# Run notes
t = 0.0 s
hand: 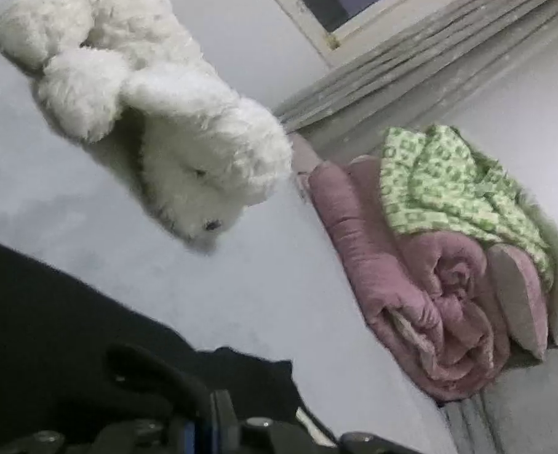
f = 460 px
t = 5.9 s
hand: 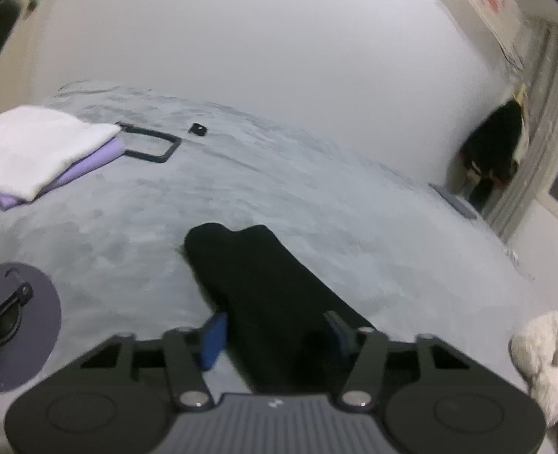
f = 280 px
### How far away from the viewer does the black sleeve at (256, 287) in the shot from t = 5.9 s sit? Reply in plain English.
I'd say 0.178 m.

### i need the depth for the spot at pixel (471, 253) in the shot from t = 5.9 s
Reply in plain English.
About 0.541 m.

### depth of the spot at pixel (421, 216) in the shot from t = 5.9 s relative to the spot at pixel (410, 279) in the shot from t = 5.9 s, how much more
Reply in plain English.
I'd say 0.294 m.

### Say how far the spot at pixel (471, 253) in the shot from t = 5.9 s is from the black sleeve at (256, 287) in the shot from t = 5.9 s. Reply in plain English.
Best guess: 0.595 m.

